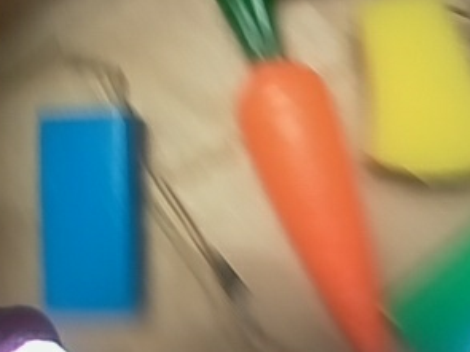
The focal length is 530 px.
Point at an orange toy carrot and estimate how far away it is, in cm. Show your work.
Location: (311, 196)
Edge pixels: (263, 184), (350, 153)
Apparent span = √((350 − 263)² + (184 − 153)²) = 92 px
True span ≈ 2.8 cm
Depth = focal length × true span ÷ apparent span = 530 × 2.8 ÷ 92 = 16.1 cm
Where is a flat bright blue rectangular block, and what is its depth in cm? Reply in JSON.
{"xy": [94, 211], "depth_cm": 15.6}
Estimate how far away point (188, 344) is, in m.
0.165
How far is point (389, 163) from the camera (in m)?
0.151
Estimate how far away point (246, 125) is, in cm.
15.9
